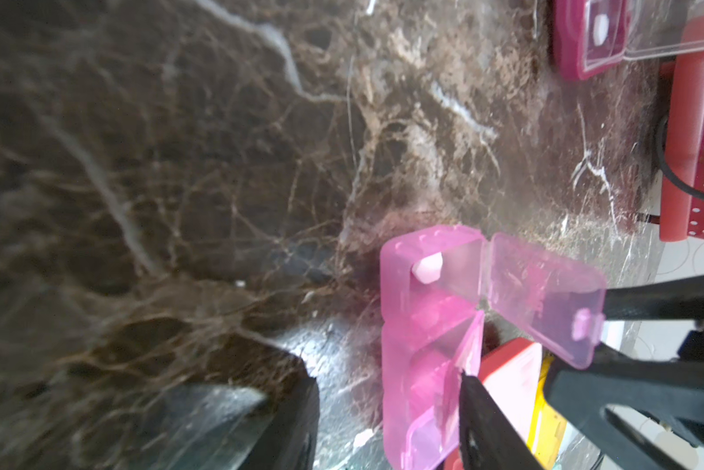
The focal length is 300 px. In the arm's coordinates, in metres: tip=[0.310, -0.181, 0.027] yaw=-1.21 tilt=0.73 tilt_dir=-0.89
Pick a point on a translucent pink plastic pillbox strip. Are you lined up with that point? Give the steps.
Translucent pink plastic pillbox strip: pixel (442, 267)
Going straight down, the gripper lands at: (355, 364)
Offset right in the picture ≈ 0.029 m
Offset up in the picture ≈ 0.032 m
Picture right, in the arm's axes = (cos(yaw), sin(yaw)) = (cos(-1.21), sin(-1.21)) = (0.353, -0.936)
Picture up, in the arm's axes = (-sin(yaw), cos(yaw)) = (0.936, 0.353)
Move = offset right · picture right + offset up · picture up = 0.029 · (0.353, -0.936) + 0.032 · (0.936, 0.353) = (0.040, -0.016) m
New position = tip + move = (0.310, -0.181) + (0.040, -0.016) = (0.350, -0.197) m
Distance to move = √(0.040² + (-0.016)²) = 0.043 m
Lined up (within 0.02 m)? 0.043 ≥ 0.02, so no
